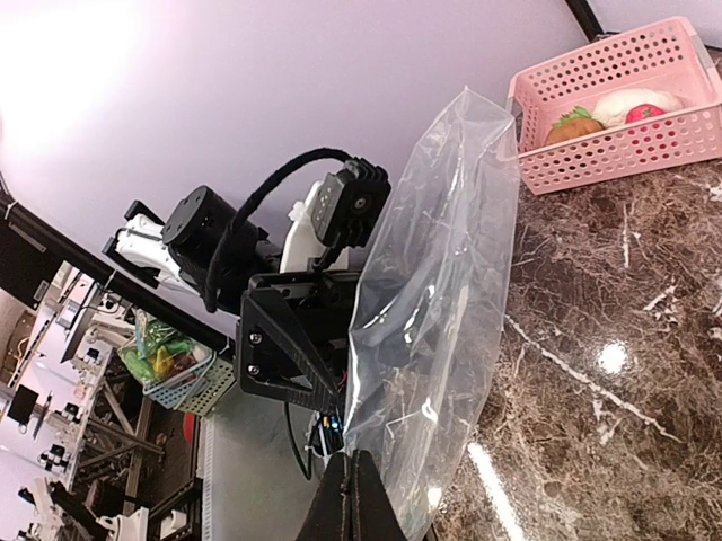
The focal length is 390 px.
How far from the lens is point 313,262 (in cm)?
25.7

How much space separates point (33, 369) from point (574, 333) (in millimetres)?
3998

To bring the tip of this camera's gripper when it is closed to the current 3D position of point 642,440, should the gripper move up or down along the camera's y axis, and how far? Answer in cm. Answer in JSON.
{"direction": "down", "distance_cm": 8.9}

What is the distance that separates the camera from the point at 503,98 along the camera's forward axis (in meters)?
0.641

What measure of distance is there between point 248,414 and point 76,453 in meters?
2.919

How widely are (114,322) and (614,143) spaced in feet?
4.604

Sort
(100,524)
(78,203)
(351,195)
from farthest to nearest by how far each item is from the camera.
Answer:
(100,524) → (78,203) → (351,195)

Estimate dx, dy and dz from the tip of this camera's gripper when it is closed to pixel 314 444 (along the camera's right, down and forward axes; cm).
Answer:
(-5.5, 20.7, 44.3)

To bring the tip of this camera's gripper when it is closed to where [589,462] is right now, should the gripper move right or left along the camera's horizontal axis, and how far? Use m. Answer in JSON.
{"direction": "right", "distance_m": 0.206}

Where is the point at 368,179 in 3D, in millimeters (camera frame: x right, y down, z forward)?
(10, -53, 219)

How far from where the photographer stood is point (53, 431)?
7.880 feet

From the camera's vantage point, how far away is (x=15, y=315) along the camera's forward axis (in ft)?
11.933

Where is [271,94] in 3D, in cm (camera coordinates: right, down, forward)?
(-12.7, -28.4, 56.9)

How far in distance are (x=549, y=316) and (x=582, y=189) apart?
177mm

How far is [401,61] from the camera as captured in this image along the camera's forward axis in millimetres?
578

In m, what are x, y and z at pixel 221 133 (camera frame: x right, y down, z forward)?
(-0.212, -0.226, 0.586)

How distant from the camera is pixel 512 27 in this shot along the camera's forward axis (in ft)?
1.867

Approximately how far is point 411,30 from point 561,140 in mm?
315

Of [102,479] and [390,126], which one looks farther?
[102,479]

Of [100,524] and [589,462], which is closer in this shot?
[589,462]

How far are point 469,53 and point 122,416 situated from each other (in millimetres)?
3916

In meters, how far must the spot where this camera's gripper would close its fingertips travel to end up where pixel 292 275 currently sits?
0.170

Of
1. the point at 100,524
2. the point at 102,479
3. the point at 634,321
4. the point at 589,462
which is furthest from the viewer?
the point at 102,479

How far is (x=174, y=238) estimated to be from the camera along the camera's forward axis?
0.267m

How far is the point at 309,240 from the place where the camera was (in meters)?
0.250

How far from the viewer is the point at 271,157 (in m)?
0.624

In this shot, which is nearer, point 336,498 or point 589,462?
point 336,498
